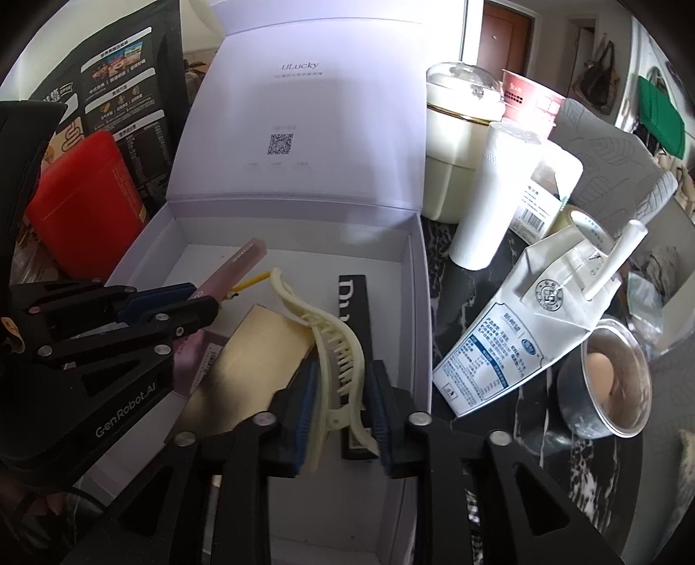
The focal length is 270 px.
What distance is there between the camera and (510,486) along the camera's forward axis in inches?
1.72

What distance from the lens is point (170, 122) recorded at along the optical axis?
0.182 meters

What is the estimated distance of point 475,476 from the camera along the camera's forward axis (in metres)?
0.061

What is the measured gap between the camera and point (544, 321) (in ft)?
0.243

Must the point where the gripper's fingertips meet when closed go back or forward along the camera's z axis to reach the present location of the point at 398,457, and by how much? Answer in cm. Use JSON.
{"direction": "back", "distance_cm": 6.4}

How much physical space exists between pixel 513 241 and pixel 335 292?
213mm

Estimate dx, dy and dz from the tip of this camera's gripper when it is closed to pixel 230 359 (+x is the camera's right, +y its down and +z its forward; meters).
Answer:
(-0.061, -0.003, 0.003)

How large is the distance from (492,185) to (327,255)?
5.73 inches

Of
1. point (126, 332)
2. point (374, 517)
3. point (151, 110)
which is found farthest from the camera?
point (151, 110)

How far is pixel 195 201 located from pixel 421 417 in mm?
228

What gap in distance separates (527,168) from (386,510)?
0.236 meters

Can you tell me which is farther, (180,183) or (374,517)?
(180,183)

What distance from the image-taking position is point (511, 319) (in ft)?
0.294

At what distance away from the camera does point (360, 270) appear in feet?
0.712

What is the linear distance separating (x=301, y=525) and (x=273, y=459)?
3.87 inches

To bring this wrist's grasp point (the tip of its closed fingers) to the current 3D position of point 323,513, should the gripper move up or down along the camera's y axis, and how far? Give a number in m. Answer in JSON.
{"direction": "down", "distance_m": 0.088}

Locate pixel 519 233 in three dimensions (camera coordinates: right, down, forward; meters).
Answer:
(0.207, -0.074, 0.256)

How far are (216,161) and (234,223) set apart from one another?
58 millimetres

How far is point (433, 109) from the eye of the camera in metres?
0.173

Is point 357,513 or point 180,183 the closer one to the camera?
point 357,513

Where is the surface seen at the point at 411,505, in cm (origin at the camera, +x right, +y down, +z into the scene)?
(2.9, 8.7, 8.4)

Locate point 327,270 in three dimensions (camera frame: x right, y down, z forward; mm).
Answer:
(-11, -22, 217)

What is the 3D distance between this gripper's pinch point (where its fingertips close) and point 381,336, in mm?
61

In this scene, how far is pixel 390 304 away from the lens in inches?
7.80

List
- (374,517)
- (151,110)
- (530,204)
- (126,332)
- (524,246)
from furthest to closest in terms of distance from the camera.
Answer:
(524,246)
(530,204)
(151,110)
(374,517)
(126,332)

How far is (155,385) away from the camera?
0.253 ft

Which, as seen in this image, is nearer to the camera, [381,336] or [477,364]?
[477,364]
